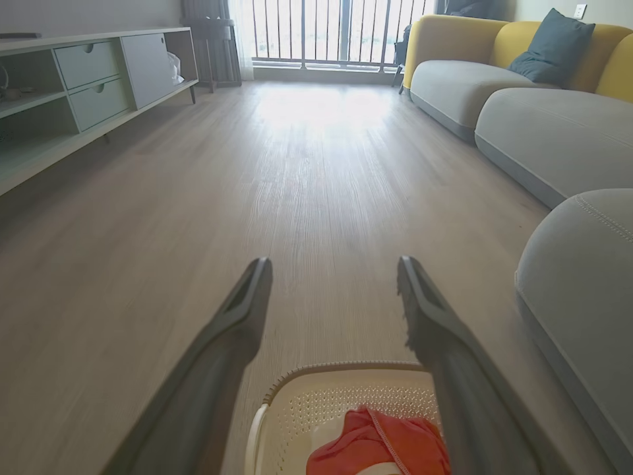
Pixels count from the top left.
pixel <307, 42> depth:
318 cm
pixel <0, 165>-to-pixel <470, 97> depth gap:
65 cm
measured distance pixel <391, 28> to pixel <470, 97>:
203 cm
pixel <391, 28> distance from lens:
314 cm
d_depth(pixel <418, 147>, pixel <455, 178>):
32 cm
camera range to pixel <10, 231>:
105 cm
